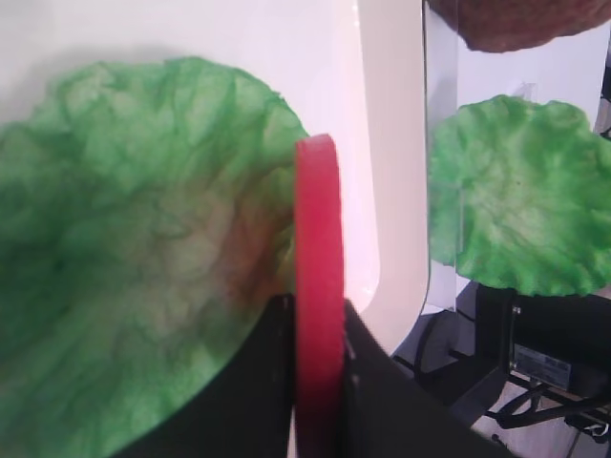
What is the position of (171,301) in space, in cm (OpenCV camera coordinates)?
(-3.7, 2.5, 12.7)

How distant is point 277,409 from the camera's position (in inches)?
2.83

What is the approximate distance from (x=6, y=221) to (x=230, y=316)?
0.07m

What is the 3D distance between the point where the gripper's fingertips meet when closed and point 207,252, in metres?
0.04

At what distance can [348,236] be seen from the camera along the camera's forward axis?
226 mm

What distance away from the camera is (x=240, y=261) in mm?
143

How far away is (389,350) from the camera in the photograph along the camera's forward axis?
0.23 meters

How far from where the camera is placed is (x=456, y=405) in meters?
0.44

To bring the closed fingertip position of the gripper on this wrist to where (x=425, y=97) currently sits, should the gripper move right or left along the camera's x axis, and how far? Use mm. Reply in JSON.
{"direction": "right", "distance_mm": 49}

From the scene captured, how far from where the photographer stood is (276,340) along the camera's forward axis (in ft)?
0.30

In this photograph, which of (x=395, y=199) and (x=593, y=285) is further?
(x=593, y=285)

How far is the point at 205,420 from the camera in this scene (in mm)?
67

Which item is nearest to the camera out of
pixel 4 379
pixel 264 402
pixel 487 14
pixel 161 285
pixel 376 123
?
pixel 264 402

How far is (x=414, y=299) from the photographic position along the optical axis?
0.25 meters

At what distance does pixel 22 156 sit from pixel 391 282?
19.5 cm

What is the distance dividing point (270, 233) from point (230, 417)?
86mm

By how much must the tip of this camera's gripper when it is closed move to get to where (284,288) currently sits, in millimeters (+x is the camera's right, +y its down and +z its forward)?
(-9, 0, 41)

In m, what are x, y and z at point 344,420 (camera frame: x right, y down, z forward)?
(0.006, 0.035, 0.078)

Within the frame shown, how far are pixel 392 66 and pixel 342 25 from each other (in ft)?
0.09

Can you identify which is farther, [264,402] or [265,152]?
[265,152]

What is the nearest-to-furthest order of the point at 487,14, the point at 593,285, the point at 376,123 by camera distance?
the point at 487,14 → the point at 376,123 → the point at 593,285

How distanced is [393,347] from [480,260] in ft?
0.28

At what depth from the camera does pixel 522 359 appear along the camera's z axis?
45.6 cm

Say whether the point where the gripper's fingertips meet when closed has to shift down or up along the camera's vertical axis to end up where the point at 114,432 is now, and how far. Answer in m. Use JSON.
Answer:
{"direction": "down", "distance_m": 0.031}

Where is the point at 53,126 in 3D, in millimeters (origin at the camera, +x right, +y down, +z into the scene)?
(-51, -16, 95)

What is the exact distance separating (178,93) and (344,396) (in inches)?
3.10

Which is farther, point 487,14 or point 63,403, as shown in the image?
point 487,14
